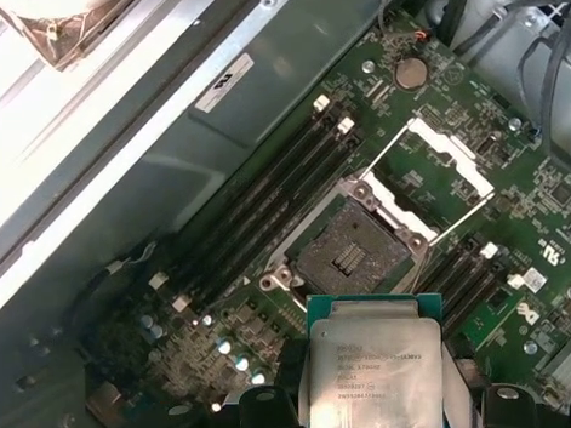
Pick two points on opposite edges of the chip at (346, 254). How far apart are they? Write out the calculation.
True size ≈ 4.7 cm
Edges: (322, 232), (378, 284)
Size in the image = √((378 − 322)² + (284 − 232)²) = 76 px
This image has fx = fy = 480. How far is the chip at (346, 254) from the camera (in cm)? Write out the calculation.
Distance = focal length × true size / size in the image = 480 × 4.7 / 76 = 29.7 cm
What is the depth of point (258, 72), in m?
0.223
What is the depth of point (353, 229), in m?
0.302
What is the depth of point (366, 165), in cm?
30.8
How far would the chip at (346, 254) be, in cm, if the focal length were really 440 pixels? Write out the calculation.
Distance = focal length × true size / size in the image = 440 × 4.7 / 76 = 27.2 cm
